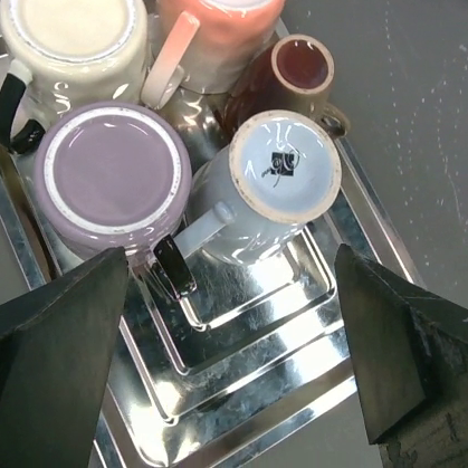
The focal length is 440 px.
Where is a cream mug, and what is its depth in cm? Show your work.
Pixel: (70, 13)
Opposite edges: (9, 52), (146, 59)
Apparent size = sqrt((146 - 9)^2 + (59 - 52)^2) = 137 px
Physical size ≈ 7.6 cm
Distance = focal length * physical size / apparent size = 440 * 7.6 / 137 = 24.4 cm
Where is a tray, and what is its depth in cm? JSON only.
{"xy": [219, 373], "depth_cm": 29.8}
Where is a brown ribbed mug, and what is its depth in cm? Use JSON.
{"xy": [289, 77], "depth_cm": 26.6}
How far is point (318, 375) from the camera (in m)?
0.312
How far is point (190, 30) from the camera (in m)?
0.272
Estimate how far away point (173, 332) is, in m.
0.298
